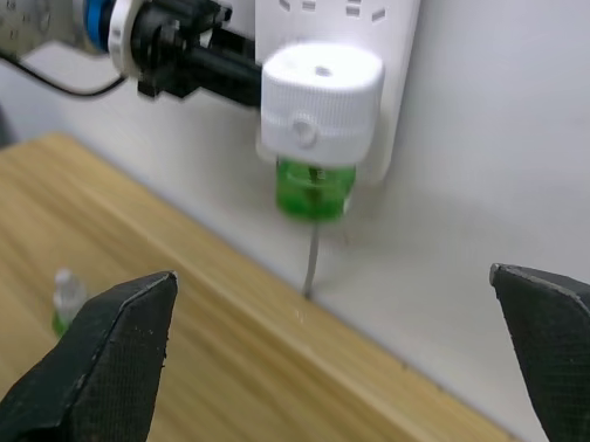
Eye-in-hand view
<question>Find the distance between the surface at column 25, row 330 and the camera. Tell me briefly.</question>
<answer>The distance between the lens and the surface at column 25, row 330 is 0.392 m.</answer>
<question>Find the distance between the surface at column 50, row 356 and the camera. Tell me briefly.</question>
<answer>The distance between the lens and the surface at column 50, row 356 is 0.066 m.</answer>
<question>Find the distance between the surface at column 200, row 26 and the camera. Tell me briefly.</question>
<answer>The distance between the lens and the surface at column 200, row 26 is 0.273 m.</answer>
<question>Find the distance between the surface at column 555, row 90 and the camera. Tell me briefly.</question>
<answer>The distance between the lens and the surface at column 555, row 90 is 0.236 m.</answer>
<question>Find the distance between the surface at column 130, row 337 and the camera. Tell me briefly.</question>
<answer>The distance between the lens and the surface at column 130, row 337 is 0.075 m.</answer>
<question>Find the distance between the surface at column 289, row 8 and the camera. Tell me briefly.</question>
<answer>The distance between the lens and the surface at column 289, row 8 is 0.277 m.</answer>
